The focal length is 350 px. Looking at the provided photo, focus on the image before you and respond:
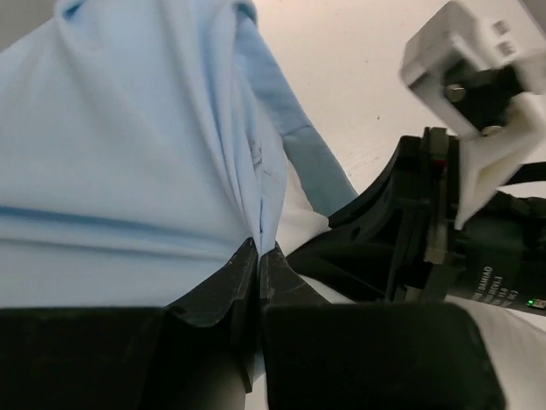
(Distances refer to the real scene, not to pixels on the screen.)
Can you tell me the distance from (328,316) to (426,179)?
149 millimetres

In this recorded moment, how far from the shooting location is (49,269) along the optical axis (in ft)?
0.842

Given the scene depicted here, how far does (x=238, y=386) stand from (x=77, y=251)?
22.4 centimetres

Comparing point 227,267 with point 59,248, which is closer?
point 227,267

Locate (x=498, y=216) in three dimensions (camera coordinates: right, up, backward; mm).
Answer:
(113, -6, -169)

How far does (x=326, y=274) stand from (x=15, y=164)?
22.9cm

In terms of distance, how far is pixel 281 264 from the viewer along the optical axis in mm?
109

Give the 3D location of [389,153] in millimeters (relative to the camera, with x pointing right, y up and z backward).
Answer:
(151, 67, -440)

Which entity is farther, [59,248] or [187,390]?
[59,248]

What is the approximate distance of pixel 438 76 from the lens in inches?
5.00

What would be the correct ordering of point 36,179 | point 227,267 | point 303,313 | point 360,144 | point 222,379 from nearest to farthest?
point 303,313, point 222,379, point 227,267, point 36,179, point 360,144

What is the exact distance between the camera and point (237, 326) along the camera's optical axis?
7.6cm

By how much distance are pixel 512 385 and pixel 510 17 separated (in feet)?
1.667

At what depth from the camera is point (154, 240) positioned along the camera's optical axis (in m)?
0.245

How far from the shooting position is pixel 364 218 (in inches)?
7.95

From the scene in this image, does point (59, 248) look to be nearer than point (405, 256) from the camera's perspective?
No

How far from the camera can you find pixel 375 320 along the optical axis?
0.032m

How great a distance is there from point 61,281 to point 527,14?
698 mm

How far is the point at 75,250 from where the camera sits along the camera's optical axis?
255mm

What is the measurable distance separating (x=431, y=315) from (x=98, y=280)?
27.1 centimetres

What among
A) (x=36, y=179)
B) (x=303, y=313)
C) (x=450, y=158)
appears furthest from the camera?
(x=36, y=179)

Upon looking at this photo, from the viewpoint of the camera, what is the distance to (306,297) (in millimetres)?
82

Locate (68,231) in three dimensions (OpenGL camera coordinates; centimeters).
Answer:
(-14.9, -1.9, -24.7)
